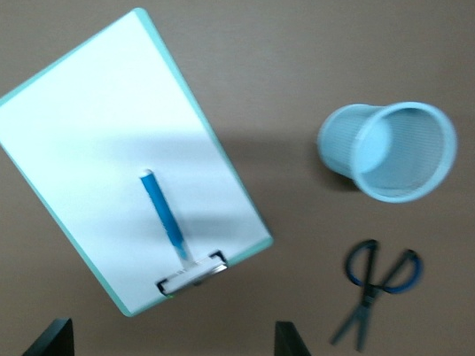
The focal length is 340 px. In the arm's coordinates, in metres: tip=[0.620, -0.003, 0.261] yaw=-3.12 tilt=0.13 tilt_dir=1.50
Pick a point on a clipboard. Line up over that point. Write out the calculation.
Clipboard: at (112, 114)
Where the gripper would land: (190, 201)
Offset right in the picture ≈ -0.088 m
Offset up in the picture ≈ 0.104 m
Picture right, in the arm's axes = (cos(yaw), sin(yaw)) = (cos(-3.12), sin(-3.12)) = (-1.000, -0.022)
Picture up, in the arm's axes = (-sin(yaw), cos(yaw)) = (0.022, -1.000)
Move = offset right × picture right + offset up × picture up = -0.088 × (-1.000, -0.022) + 0.104 × (0.022, -1.000) = (0.090, -0.102) m
Goal = tip + move = (0.620, -0.003) + (0.090, -0.102) = (0.710, -0.105) m
Length of the move = √(0.090² + (-0.102)²) = 0.136 m
Lined up before moving (within 0.02 m)? 0.136 ≥ 0.02, so no
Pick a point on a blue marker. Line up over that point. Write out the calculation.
Blue marker: at (149, 181)
Where the gripper would land: (190, 201)
Offset right in the picture ≈ -0.047 m
Offset up in the picture ≈ 0.029 m
Picture right, in the arm's axes = (cos(yaw), sin(yaw)) = (cos(-3.12), sin(-3.12)) = (-1.000, -0.022)
Picture up, in the arm's axes = (-sin(yaw), cos(yaw)) = (0.022, -1.000)
Move = offset right × picture right + offset up × picture up = -0.047 × (-1.000, -0.022) + 0.029 × (0.022, -1.000) = (0.048, -0.028) m
Goal = tip + move = (0.620, -0.003) + (0.048, -0.028) = (0.668, -0.031) m
Length of the move = √(0.048² + (-0.028)²) = 0.056 m
Lined up before moving (within 0.02 m)? 0.056 ≥ 0.02, so no
